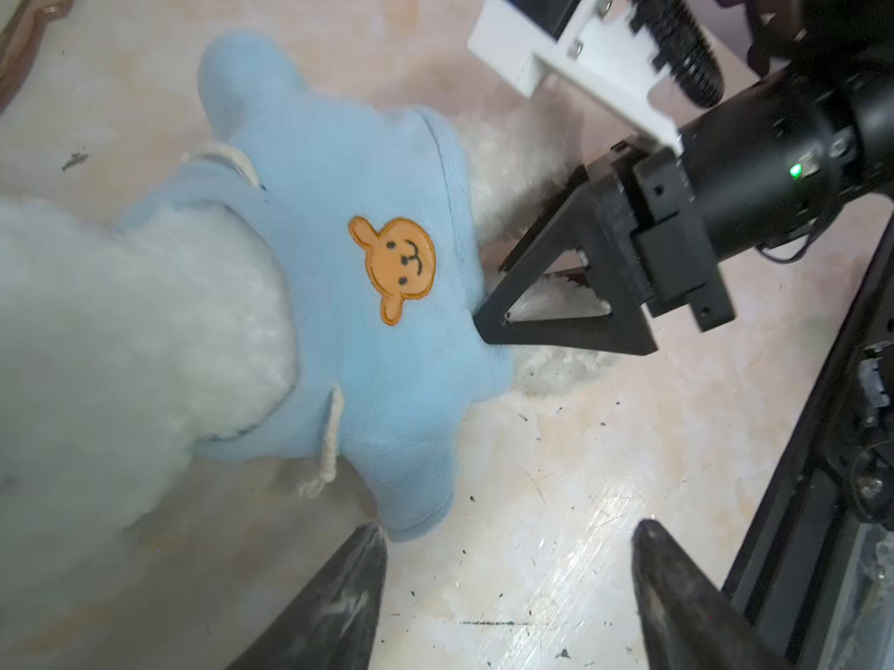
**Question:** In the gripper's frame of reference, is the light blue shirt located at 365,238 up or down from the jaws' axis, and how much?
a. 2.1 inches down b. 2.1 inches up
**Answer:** b

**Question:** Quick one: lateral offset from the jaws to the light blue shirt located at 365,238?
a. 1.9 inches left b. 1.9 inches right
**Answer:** a

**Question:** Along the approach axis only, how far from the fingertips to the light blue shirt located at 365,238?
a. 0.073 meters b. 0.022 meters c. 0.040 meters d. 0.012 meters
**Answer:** a

